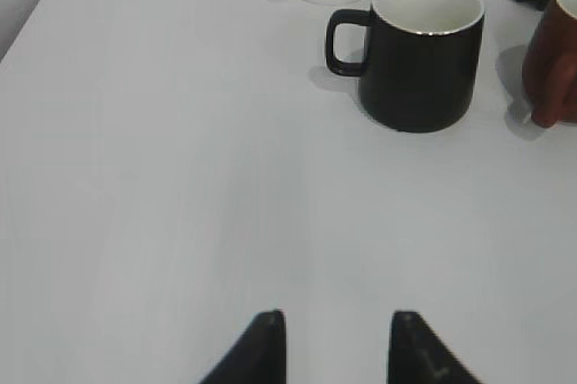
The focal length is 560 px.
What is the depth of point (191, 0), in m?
0.56
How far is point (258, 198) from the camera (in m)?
0.38
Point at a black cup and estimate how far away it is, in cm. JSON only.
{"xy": [424, 20], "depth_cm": 44.5}
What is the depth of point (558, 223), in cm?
36.9
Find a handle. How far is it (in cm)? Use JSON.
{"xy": [561, 77], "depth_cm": 39.4}
